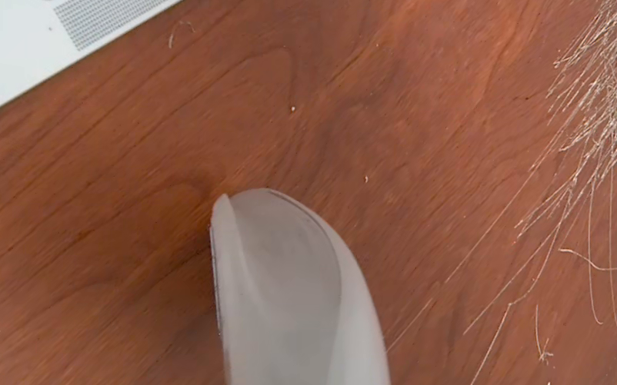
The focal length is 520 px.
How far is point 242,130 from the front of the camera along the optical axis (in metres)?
0.174

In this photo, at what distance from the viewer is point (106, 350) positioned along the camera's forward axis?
0.160 metres

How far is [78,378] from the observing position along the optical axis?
0.156m

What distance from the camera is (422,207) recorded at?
0.795 ft

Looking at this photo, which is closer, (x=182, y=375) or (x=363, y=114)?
(x=182, y=375)

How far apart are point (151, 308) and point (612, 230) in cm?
36.3

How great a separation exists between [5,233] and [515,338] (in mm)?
289

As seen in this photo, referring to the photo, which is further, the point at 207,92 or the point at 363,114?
the point at 363,114

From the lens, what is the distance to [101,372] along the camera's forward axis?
16.0 centimetres

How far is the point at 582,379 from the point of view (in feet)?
1.353

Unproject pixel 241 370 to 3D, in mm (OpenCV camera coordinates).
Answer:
(-11, 26, 84)

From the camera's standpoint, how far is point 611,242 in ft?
1.298

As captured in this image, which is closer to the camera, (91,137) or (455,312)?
(91,137)

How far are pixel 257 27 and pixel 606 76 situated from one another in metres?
0.268

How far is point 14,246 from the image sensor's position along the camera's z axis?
0.138 metres

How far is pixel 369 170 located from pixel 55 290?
12.3 centimetres

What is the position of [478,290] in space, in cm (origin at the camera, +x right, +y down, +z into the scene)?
(9.4, 5.0, 28.8)
